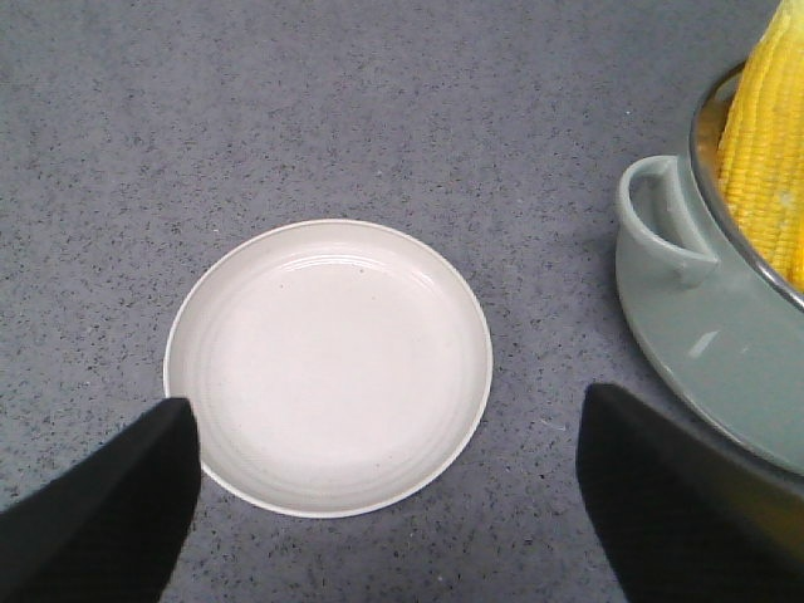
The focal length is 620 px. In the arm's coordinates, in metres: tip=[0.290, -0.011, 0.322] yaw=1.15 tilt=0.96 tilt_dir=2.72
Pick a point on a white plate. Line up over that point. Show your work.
White plate: pixel (328, 357)
Going straight down, the gripper lands at: (374, 596)
Gap right in the image ≈ -0.029 m
Gap up in the image ≈ 0.133 m
Image right, in the arm's axes = (cos(yaw), sin(yaw)) = (cos(1.15), sin(1.15)) = (0.408, 0.913)
Image up, in the arm's axes = (-sin(yaw), cos(yaw)) = (-0.913, 0.408)
Move = gap right × image right + gap up × image up = -0.029 × (0.408, 0.913) + 0.133 × (-0.913, 0.408) = (-0.133, 0.028) m
Goal = tip + move = (0.290, -0.011) + (-0.133, 0.028) = (0.157, 0.017) m
Length of the move = √((-0.133)² + 0.028²) = 0.136 m
Already lined up (within 0.02 m)? 0.136 ≥ 0.02, so no
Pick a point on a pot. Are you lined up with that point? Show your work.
Pot: pixel (716, 319)
Going straight down, the gripper lands at: (374, 596)
Gap right in the image ≈ 0.172 m
Gap up in the image ≈ 0.113 m
Image right, in the arm's axes = (cos(yaw), sin(yaw)) = (cos(1.15), sin(1.15)) = (0.408, 0.913)
Image up, in the arm's axes = (-sin(yaw), cos(yaw)) = (-0.913, 0.408)
Move = gap right × image right + gap up × image up = 0.172 × (0.408, 0.913) + 0.113 × (-0.913, 0.408) = (-0.033, 0.203) m
Goal = tip + move = (0.290, -0.011) + (-0.033, 0.203) = (0.257, 0.192) m
Length of the move = √((-0.033)² + 0.203²) = 0.206 m
Lined up (within 0.02 m)? 0.206 ≥ 0.02, so no
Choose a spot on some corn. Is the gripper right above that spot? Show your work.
Corn: pixel (760, 151)
Going straight down, the gripper lands at: (374, 596)
Gap right in the image ≈ 0.202 m
Gap up in the image ≈ 0.195 m
Image right, in the arm's axes = (cos(yaw), sin(yaw)) = (cos(1.15), sin(1.15)) = (0.408, 0.913)
Image up, in the arm's axes = (-sin(yaw), cos(yaw)) = (-0.913, 0.408)
Move = gap right × image right + gap up × image up = 0.202 × (0.408, 0.913) + 0.195 × (-0.913, 0.408) = (-0.096, 0.264) m
Goal = tip + move = (0.290, -0.011) + (-0.096, 0.264) = (0.194, 0.253) m
Length of the move = √((-0.096)² + 0.264²) = 0.281 m
Lined up (within 0.02 m)? 0.281 ≥ 0.02, so no
